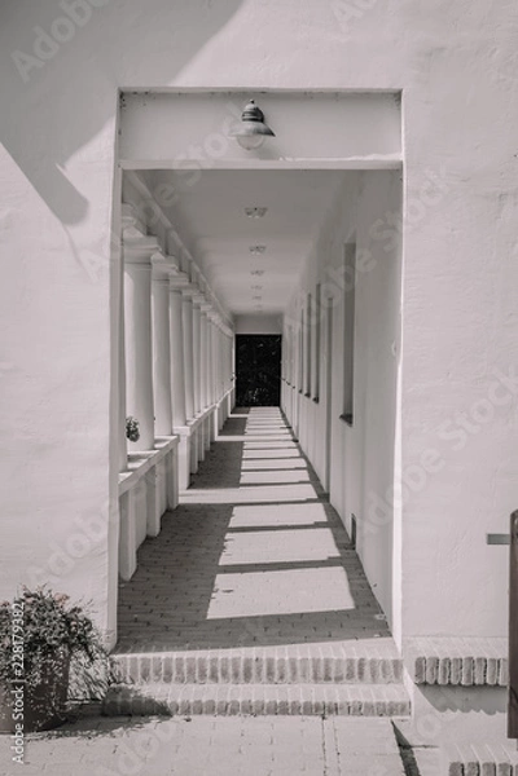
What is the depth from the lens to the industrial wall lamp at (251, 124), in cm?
527.0
